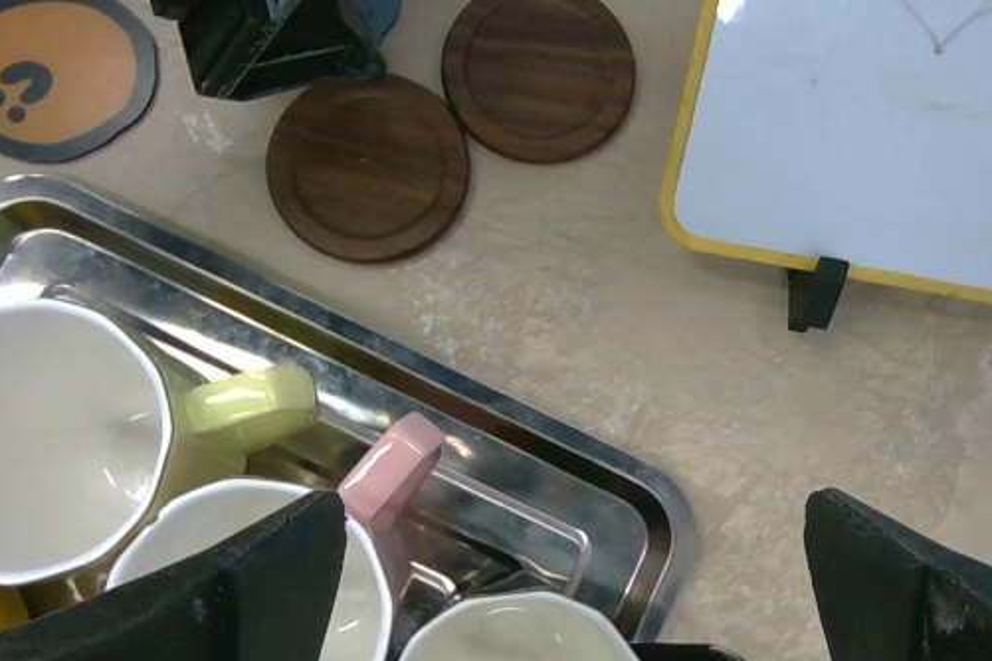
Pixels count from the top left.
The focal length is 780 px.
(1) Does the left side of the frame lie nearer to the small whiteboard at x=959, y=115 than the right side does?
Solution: no
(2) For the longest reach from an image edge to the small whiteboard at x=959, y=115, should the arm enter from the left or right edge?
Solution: left
